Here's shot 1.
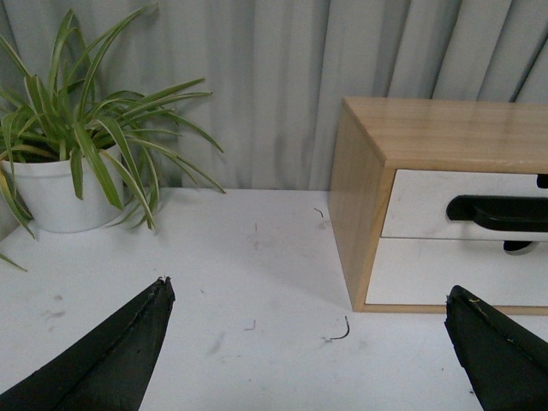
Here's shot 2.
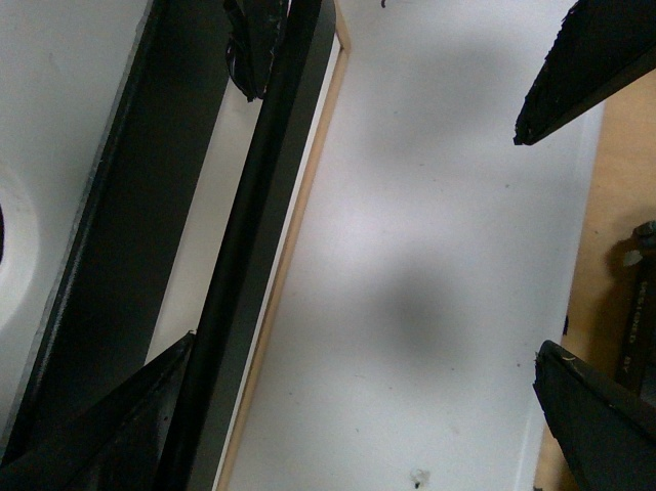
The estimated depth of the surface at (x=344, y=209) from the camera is 255 millimetres.
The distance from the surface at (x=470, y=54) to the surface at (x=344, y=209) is 121 millimetres.
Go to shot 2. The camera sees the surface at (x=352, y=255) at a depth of 249 millimetres.
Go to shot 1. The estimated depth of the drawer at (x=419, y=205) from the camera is 346 millimetres.
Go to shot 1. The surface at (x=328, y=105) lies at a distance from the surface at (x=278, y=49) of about 123 millimetres.
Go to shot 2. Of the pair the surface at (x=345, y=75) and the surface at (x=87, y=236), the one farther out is the surface at (x=345, y=75).
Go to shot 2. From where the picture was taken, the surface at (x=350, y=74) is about 267 millimetres away.
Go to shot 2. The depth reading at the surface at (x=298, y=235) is 260 millimetres.
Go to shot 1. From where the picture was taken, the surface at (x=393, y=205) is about 345 millimetres away.
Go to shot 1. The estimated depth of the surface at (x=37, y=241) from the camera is 527 millimetres.
